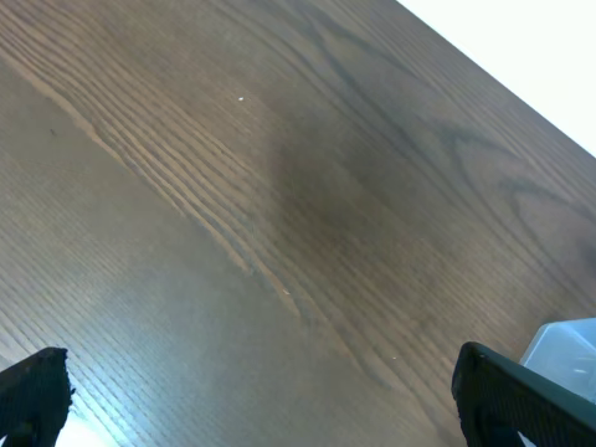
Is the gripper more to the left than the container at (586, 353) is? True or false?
true
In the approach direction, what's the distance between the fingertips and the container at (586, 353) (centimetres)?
Something like 22.4 centimetres.
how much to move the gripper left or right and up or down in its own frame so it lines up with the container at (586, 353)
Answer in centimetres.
Move 32.5 centimetres right and 21.2 centimetres down.
